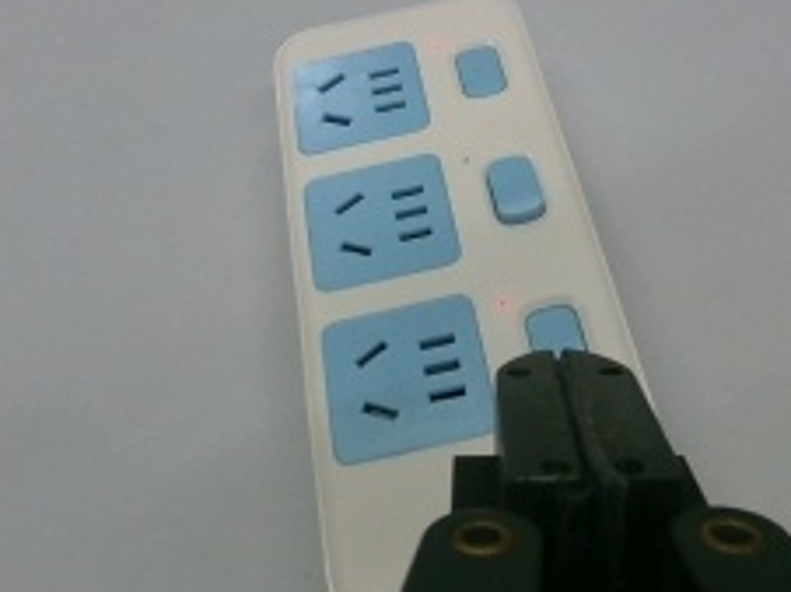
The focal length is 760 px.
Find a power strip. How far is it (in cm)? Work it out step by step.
Position in the image: (453, 274)
Endpoints: (301, 322), (610, 286)
Size in the image = √((610 - 301)² + (322 - 286)²) = 311 px
Actual size ≈ 7.0 cm
Distance from the camera = focal length × actual size / size in the image = 760 × 7.0 / 311 = 17.1 cm
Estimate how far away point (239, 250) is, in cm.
21.8
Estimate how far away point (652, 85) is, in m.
0.234
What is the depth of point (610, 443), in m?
0.087
